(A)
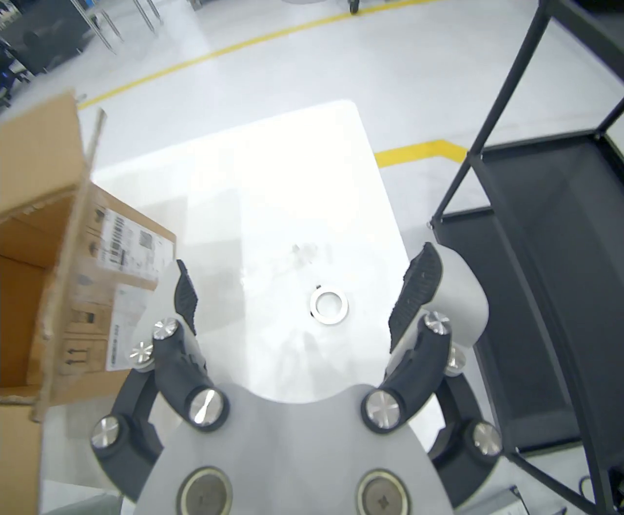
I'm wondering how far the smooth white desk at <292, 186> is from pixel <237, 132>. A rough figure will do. Roughly 189 millimeters
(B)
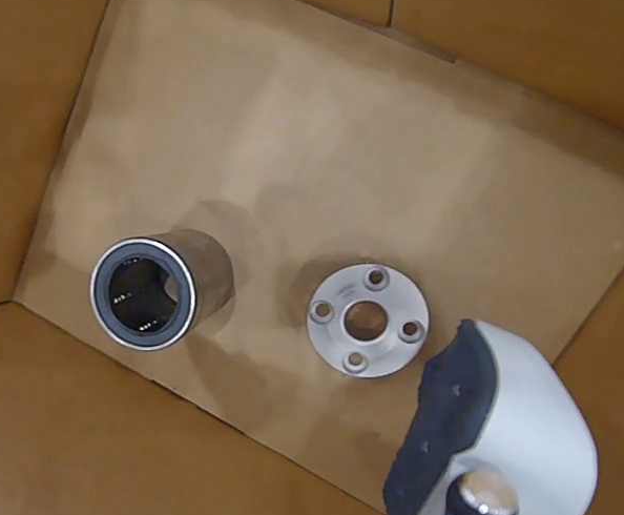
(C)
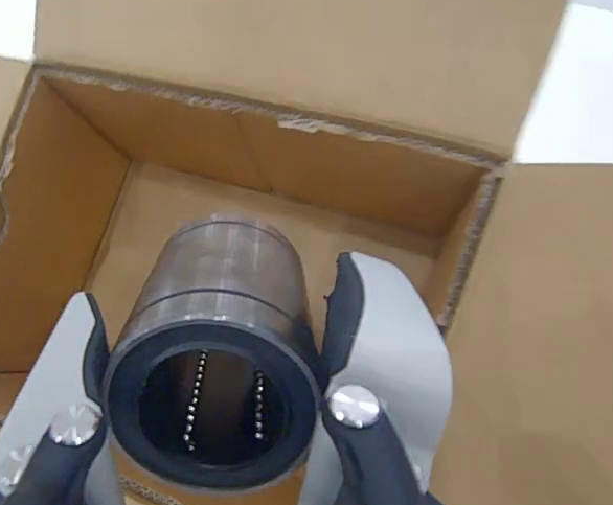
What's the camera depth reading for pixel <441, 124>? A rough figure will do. Roughly 264 millimeters
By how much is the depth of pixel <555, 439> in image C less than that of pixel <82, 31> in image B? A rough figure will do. 68 millimeters
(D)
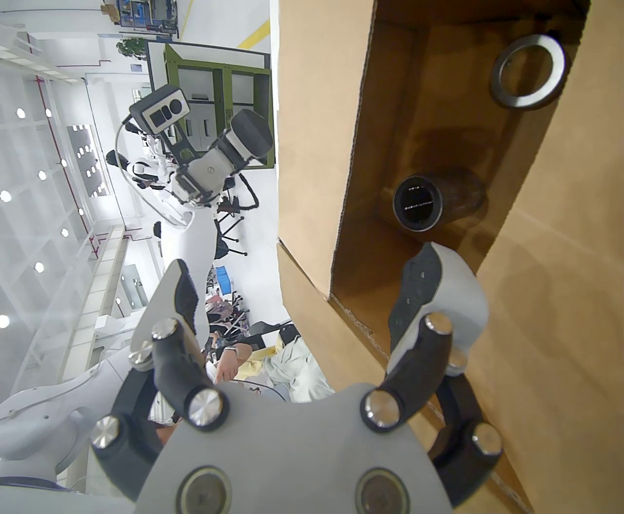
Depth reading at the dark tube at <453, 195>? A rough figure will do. Roughly 186 millimeters
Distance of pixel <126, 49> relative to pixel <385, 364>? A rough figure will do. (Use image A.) Roughly 3717 millimeters
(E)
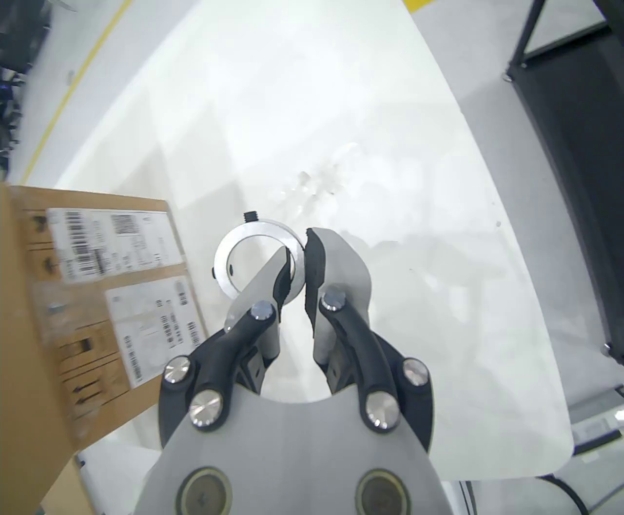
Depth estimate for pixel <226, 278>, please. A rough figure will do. Roughly 118 millimeters
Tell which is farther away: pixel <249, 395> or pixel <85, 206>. Pixel <85, 206>
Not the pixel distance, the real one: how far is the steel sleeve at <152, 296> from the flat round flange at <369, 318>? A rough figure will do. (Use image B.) Roughly 107 millimeters
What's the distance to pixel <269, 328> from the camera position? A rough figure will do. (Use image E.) Roughly 81 millimeters
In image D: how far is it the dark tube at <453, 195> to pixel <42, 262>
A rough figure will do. Roughly 6459 millimeters
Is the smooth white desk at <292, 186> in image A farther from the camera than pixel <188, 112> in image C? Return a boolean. True
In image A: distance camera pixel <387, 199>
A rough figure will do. Roughly 359 millimeters
